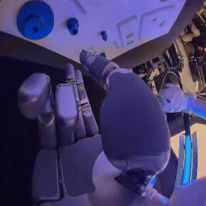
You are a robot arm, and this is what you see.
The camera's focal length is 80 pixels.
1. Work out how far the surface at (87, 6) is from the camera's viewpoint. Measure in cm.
Its depth is about 8.9 centimeters.
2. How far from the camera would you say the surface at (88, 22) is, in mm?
122 millimeters, roughly.
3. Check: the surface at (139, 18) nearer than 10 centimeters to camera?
Nope.
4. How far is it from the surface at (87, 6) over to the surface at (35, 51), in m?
Around 0.149 meters.
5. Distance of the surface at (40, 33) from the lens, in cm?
Looks like 7.9 centimeters.
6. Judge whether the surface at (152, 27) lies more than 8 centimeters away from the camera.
Yep.
